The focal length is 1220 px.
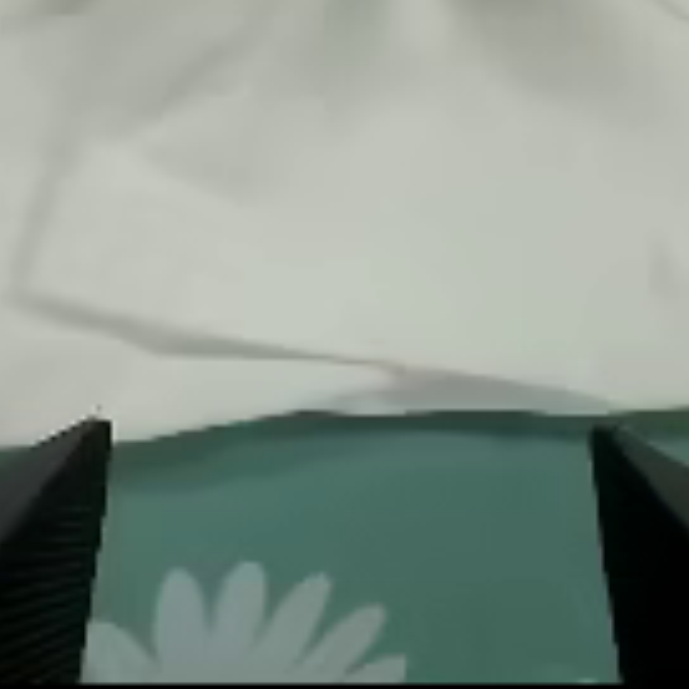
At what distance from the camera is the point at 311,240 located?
1.028 ft

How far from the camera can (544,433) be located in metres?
0.358

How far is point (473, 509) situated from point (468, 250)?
0.248ft

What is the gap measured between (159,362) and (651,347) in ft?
0.504

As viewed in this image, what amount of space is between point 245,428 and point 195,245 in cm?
5.0

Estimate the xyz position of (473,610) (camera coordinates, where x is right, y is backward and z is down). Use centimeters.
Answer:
(3.8, -36.0, 7.8)

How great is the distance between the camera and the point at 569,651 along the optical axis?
0.379 m

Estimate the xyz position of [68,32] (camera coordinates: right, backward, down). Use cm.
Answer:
(-6.3, -27.7, -7.1)

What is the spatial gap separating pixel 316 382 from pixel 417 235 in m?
0.048

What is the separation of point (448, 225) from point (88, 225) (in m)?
0.098

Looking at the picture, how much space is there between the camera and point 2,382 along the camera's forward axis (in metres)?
0.286

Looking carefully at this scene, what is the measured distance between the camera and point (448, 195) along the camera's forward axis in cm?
32.7

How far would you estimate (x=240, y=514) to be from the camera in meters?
0.321

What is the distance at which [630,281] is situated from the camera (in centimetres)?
36.0

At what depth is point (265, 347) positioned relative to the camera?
12.40 inches

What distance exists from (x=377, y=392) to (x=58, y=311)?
0.090 metres

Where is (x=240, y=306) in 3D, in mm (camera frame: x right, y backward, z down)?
(-26, -309, -10)

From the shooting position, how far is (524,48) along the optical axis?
0.324 meters
